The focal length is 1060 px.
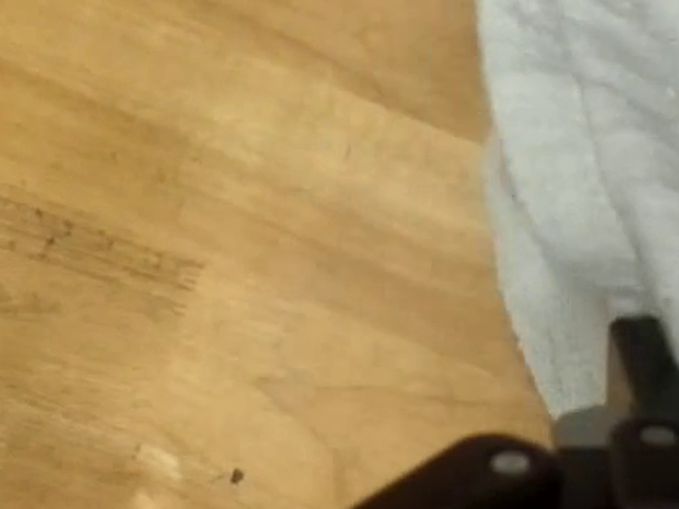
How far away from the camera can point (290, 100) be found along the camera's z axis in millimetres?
388

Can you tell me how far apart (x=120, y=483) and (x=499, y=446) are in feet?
1.074

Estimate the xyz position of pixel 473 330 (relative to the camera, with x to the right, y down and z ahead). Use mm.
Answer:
(49, 28, 386)

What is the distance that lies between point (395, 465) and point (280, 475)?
0.147 feet

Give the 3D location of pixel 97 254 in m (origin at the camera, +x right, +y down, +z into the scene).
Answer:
(-0.090, 0.000, 0.413)

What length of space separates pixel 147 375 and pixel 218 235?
0.061 meters

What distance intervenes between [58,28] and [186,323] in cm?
11.8

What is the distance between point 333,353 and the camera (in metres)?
0.398

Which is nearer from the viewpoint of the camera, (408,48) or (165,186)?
(408,48)

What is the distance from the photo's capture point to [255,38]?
0.388 metres

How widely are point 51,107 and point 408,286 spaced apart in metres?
0.148

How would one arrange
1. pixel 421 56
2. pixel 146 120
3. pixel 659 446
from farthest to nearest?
pixel 146 120 > pixel 421 56 > pixel 659 446

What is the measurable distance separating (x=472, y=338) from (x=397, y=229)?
0.048 metres

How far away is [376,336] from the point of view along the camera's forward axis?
39.4cm

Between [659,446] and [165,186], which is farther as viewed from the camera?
[165,186]

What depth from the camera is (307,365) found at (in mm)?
401

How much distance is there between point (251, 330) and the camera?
15.91 inches

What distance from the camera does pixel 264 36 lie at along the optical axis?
1.270 ft

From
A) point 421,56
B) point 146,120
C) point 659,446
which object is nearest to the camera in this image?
point 659,446

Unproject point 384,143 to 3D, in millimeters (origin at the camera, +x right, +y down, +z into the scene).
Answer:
(16, -40, 383)

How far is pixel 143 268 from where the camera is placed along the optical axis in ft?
1.345

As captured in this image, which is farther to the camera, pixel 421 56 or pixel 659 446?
pixel 421 56

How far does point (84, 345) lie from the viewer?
1.375ft
